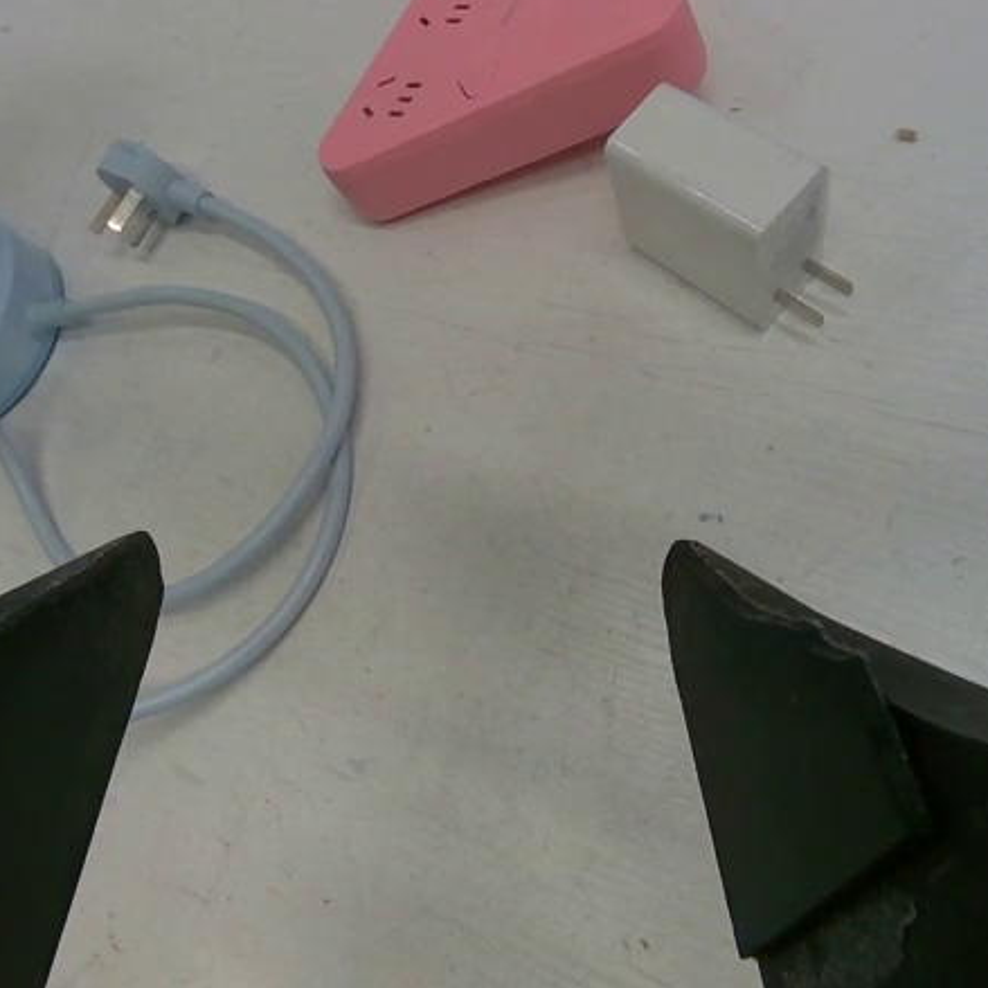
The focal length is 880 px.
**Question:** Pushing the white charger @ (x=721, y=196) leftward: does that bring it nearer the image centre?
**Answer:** yes

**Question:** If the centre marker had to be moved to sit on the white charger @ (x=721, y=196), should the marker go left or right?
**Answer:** right

